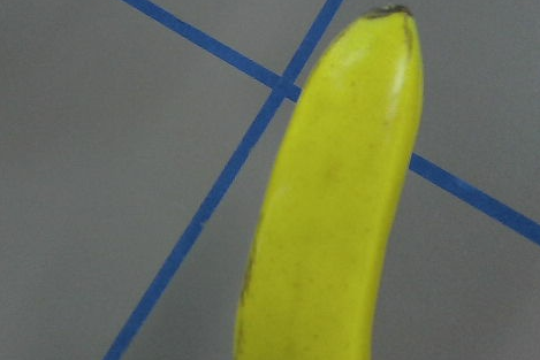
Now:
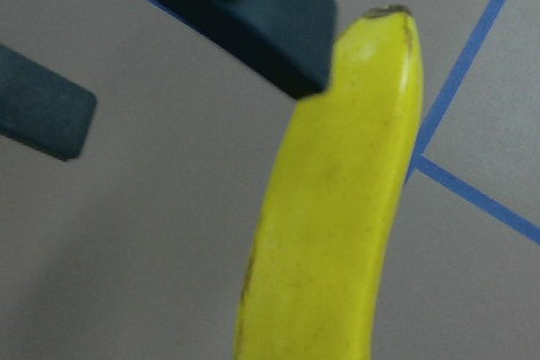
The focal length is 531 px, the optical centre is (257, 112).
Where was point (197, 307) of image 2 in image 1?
[84, 232]
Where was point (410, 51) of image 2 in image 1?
moved
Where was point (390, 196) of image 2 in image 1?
moved
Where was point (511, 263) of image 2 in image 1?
hidden
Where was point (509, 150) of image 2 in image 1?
hidden
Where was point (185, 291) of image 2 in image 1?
[75, 218]
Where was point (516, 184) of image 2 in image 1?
hidden
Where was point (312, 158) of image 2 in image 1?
moved
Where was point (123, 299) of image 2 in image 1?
[28, 224]
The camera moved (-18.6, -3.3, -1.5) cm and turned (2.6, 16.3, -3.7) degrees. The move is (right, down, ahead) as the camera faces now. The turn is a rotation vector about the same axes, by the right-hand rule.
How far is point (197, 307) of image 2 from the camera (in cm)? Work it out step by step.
Match in image 1: (84, 232)
Lens distortion: small
With the camera's turn undone = (84, 232) rotated by (-2.6, -16.3, 3.7) degrees = (-120, 260)
Disparity in x = -120 - 197 = -317 px
Pixels from centre = -120 - 257 = -377 px
Depth = (focal length * move right - pixels from centre * move ahead) / disparity = (531 * (-18.6) - (-377) * (-1.5)) / (-317) = (-9876.6 - 565.5) / (-317) = -10442.1 / (-317) = 32.9 cm
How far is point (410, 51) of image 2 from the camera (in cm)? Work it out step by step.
Match in image 1: it moved, so can't triangulate
Estimated depth: about 13.2 cm
